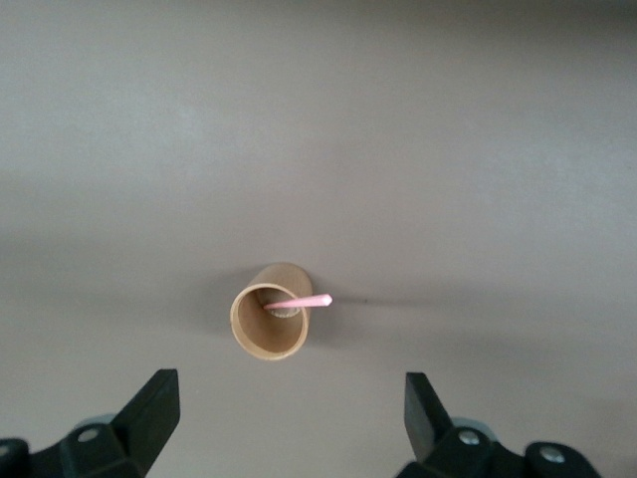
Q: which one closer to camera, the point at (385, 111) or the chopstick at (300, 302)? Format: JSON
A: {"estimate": "chopstick at (300, 302)"}
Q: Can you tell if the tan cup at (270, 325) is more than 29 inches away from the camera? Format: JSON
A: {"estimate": false}
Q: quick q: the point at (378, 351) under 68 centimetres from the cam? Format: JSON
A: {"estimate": true}
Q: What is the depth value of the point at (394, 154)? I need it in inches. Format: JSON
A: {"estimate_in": 19.3}
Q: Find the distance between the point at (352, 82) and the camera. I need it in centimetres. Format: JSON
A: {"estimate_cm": 48.0}
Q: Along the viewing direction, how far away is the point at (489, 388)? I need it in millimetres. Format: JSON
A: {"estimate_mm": 532}
